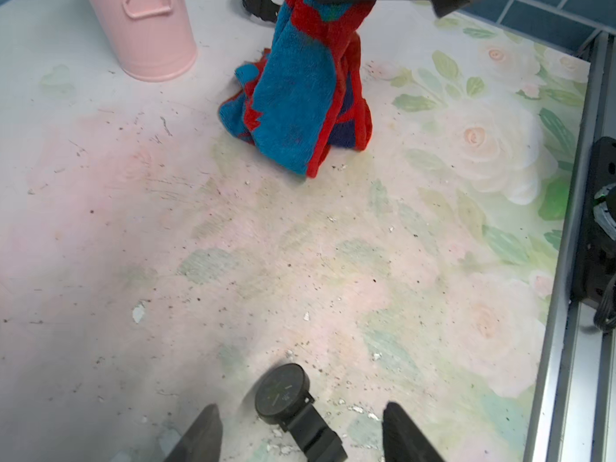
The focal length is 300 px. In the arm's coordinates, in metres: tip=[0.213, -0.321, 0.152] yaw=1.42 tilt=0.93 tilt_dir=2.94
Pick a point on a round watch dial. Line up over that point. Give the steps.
Round watch dial: at (282, 390)
Spot straight below the gripper: (290, 403)
Gap right in the image ≈ -0.006 m
Gap up in the image ≈ 0.007 m
Image right, in the arm's axes = (cos(yaw), sin(yaw)) = (cos(1.42), sin(1.42)) = (0.150, 0.989)
Image up, in the arm's axes = (-sin(yaw), cos(yaw)) = (-0.989, 0.150)
Move = gap right * image right + gap up * image up = -0.006 * (0.150, 0.989) + 0.007 * (-0.989, 0.150) = (-0.008, -0.005) m
New position = tip + move = (0.213, -0.321) + (-0.008, -0.005) = (0.205, -0.326) m
Length of the move = sqrt((-0.008)^2 + (-0.005)^2) = 0.009 m
Lined up before the move (within 0.02 m)? 0.009 < 0.02, so yes
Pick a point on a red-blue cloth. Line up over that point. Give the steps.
Red-blue cloth: at (297, 111)
Spot straight below the gripper: (290, 403)
Gap right in the image ≈ 0.002 m
Gap up in the image ≈ 0.195 m
Image right, in the arm's axes = (cos(yaw), sin(yaw)) = (cos(1.42), sin(1.42)) = (0.150, 0.989)
Image up, in the arm's axes = (-sin(yaw), cos(yaw)) = (-0.989, 0.150)
Move = gap right * image right + gap up * image up = 0.002 * (0.150, 0.989) + 0.195 * (-0.989, 0.150) = (-0.193, 0.031) m
New position = tip + move = (0.213, -0.321) + (-0.193, 0.031) = (0.020, -0.290) m
Length of the move = sqrt((-0.193)^2 + 0.031^2) = 0.195 m
Lined up before the move (within 0.02 m)? 0.195 >= 0.02, so no
